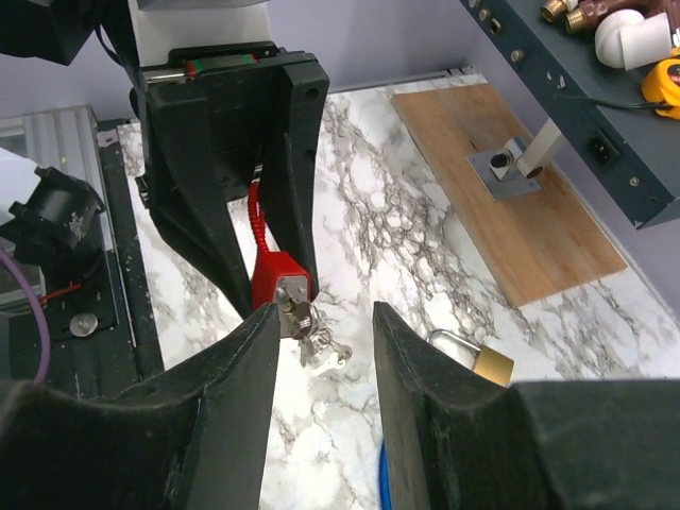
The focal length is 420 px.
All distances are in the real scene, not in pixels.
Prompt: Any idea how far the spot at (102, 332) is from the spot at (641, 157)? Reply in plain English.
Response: Straight-line distance, the spot at (102, 332) to the spot at (641, 157): 573 millimeters.

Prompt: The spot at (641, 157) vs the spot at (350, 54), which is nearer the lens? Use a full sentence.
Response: Between the spot at (350, 54) and the spot at (641, 157), the nearer to the camera turns out to be the spot at (641, 157).

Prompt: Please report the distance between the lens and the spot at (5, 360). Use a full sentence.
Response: From where the picture was taken, the spot at (5, 360) is about 463 millimeters away.

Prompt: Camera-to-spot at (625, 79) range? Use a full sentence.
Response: The spot at (625, 79) appears at a camera distance of 363 millimeters.

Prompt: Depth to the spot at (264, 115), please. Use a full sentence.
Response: The distance between the camera and the spot at (264, 115) comes out to 208 millimeters.

